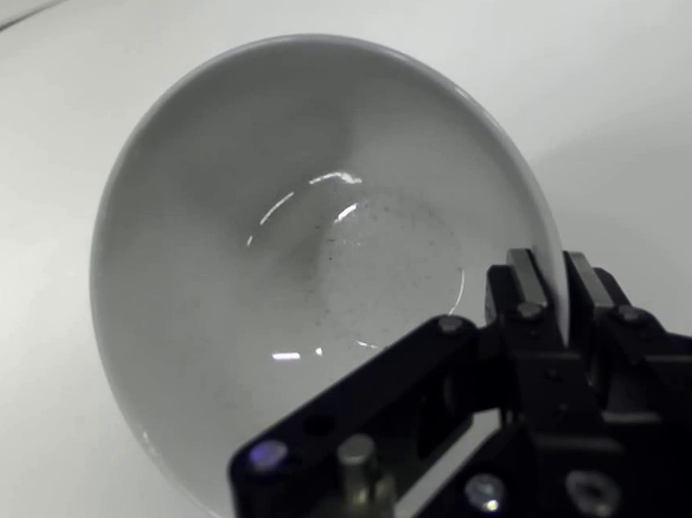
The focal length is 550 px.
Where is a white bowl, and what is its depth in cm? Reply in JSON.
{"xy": [321, 196], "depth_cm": 22.3}
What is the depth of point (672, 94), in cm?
30.6
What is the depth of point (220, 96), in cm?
17.7
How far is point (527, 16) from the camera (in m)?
0.317
